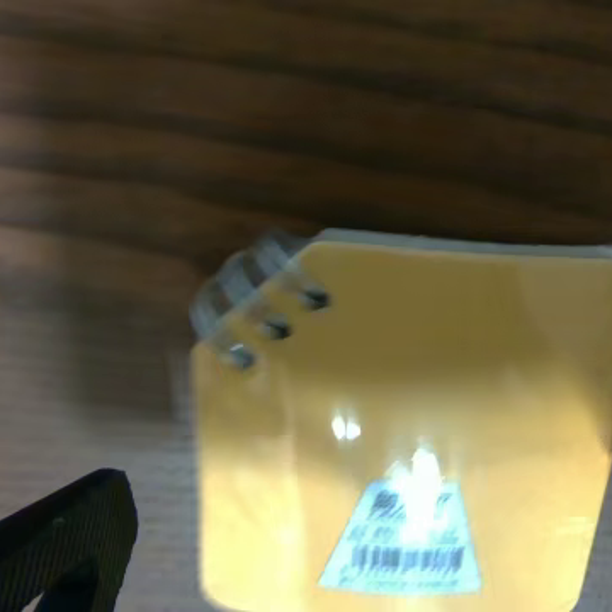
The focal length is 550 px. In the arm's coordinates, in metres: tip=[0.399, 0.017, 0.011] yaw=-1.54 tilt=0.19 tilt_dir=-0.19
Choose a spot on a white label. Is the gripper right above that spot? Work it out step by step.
White label: pixel (403, 551)
Going straight down, the gripper lands at: (377, 486)
Offset right in the image ≈ 0.006 m
Offset up in the image ≈ -0.014 m
Image right, in the arm's axes = (cos(yaw), sin(yaw)) = (cos(-1.54), sin(-1.54)) = (0.031, -1.000)
Image up, in the arm's axes = (-sin(yaw), cos(yaw)) = (1.000, 0.031)
Move = offset right × image right + offset up × image up = 0.006 × (0.031, -1.000) + (-0.014) × (1.000, 0.031) = (-0.014, -0.006) m
Target = tip + move = (0.399, 0.017) + (-0.014, -0.006) = (0.385, 0.011) m
Distance to move = √((-0.014)² + (-0.006)²) = 0.015 m
Lined up (within 0.02 m)? 0.015 < 0.02, so yes
